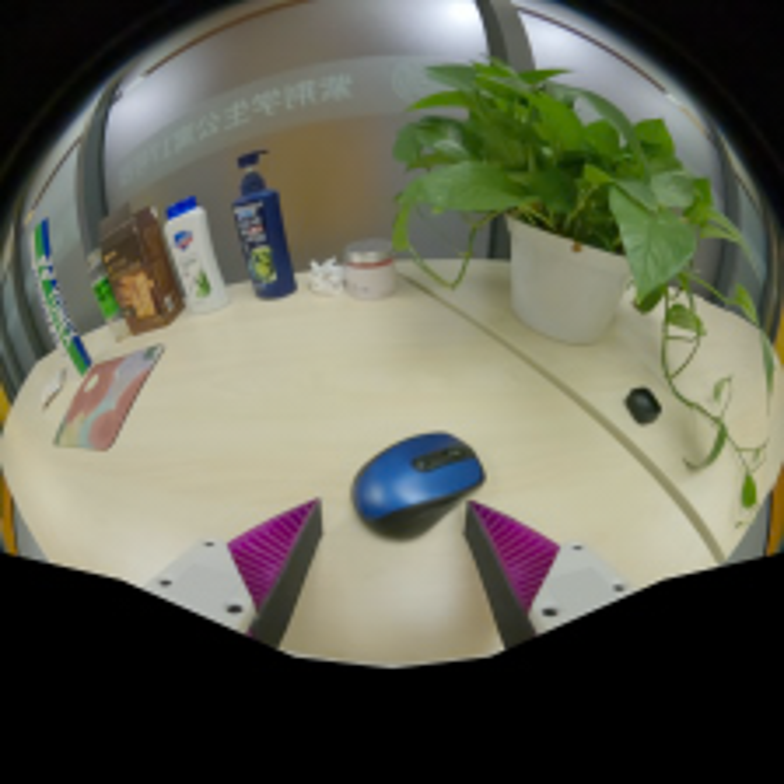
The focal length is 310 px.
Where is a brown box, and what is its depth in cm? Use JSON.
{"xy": [141, 295], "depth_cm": 37.3}
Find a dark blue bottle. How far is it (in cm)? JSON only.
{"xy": [257, 215], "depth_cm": 33.5}
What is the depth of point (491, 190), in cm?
17.4
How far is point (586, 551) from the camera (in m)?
0.089
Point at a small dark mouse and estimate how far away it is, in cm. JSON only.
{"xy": [411, 484], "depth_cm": 18.2}
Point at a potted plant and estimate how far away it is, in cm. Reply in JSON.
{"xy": [558, 187], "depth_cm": 17.2}
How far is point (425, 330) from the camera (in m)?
0.351
